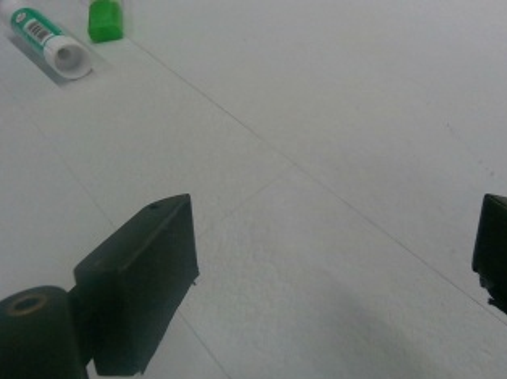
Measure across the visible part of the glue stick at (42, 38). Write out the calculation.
Physical size ≈ 2.0 cm
Endpoints: (34, 47), (54, 26)
Apparent size = √((54 − 34)² + (47 − 26)²) = 29 px
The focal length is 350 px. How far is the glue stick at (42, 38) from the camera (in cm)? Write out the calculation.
Distance from the camera = focal length × physical size ÷ apparent size = 350 × 2.0 ÷ 29 = 24.1 cm
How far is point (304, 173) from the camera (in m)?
0.19
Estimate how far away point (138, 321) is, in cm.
6.7
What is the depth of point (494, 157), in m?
0.20
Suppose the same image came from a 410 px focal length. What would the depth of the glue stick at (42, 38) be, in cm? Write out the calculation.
Distance from the camera = focal length × physical size ÷ apparent size = 410 × 2.0 ÷ 29 = 28.3 cm
